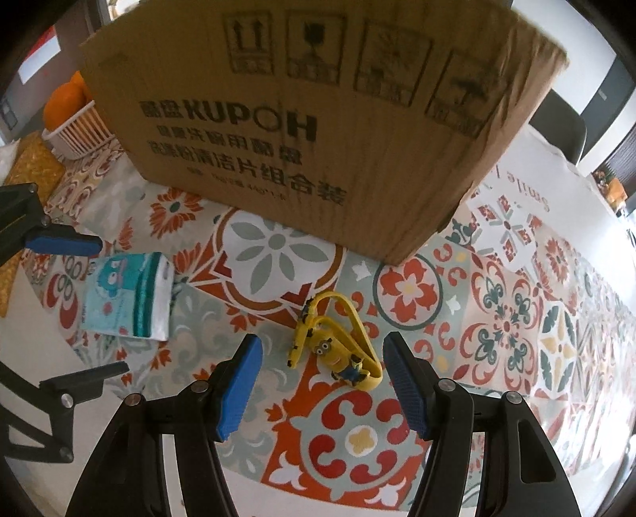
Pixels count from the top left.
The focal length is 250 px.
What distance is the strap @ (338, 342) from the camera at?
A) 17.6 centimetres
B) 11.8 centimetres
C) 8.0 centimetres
B
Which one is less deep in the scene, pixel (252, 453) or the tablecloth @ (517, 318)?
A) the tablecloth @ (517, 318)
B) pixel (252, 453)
B
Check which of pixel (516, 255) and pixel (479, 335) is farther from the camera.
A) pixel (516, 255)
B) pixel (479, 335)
A
